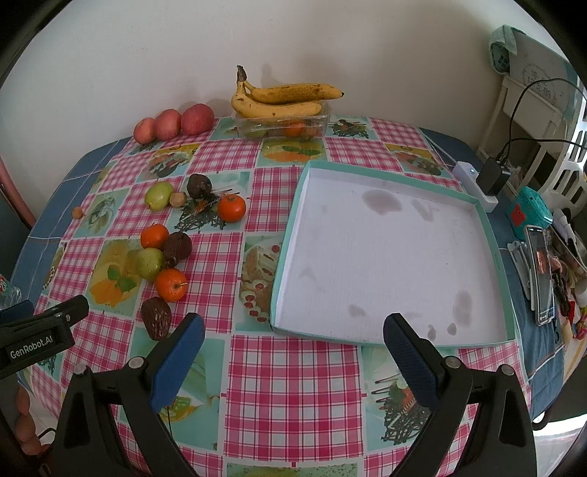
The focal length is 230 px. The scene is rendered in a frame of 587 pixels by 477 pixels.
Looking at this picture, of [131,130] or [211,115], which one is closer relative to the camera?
[211,115]

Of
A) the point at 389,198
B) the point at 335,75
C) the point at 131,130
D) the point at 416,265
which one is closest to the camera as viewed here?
the point at 416,265

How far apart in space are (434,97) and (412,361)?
0.65 m

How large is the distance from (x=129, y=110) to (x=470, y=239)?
0.87m

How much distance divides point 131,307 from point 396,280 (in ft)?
1.05

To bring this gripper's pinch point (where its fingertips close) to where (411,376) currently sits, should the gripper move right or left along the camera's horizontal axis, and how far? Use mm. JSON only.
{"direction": "right", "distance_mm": 47}

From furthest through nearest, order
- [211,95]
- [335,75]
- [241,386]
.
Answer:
[211,95], [335,75], [241,386]

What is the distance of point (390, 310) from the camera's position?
0.22 meters

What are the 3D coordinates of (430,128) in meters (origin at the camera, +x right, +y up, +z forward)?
(0.388, 0.347, 0.473)

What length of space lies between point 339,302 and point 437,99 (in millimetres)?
597

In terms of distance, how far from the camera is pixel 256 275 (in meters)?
0.25

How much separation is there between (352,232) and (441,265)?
129 millimetres

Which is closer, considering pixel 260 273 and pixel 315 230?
pixel 260 273

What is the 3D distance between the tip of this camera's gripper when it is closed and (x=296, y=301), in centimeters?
9.9

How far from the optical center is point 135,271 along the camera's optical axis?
0.25 meters

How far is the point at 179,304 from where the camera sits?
227 millimetres

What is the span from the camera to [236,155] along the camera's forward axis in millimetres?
366

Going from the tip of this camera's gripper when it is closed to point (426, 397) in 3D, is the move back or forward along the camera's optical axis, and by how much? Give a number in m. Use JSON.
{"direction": "back", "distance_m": 0.071}

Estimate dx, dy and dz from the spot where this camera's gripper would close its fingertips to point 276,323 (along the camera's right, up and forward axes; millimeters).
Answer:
(-17, -33, 84)

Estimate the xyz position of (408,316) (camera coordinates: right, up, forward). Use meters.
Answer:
(0.125, -0.069, 0.213)

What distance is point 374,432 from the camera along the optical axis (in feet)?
0.49

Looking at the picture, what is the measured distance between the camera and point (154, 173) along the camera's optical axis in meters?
0.36

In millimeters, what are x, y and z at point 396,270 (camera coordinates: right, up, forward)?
(121, -22, 243)

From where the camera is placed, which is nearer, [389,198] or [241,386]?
[241,386]

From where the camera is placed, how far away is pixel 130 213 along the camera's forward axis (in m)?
0.31

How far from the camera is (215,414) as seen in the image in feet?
0.53

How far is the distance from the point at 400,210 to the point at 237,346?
0.27m
